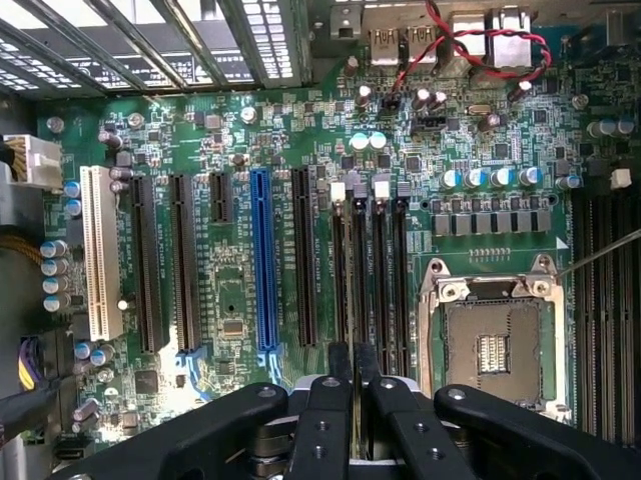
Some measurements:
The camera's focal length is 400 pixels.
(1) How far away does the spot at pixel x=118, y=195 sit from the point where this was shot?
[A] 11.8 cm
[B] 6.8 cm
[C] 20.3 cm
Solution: [C]
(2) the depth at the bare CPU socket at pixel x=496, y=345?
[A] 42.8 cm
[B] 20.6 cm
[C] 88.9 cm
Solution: [B]
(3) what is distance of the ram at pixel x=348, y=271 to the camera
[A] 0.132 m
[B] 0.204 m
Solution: [B]
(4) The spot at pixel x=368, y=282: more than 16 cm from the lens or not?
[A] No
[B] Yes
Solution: [B]
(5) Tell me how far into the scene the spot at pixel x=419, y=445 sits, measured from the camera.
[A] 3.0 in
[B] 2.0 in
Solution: [A]
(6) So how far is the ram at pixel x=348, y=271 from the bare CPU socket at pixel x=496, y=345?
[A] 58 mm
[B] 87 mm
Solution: [B]
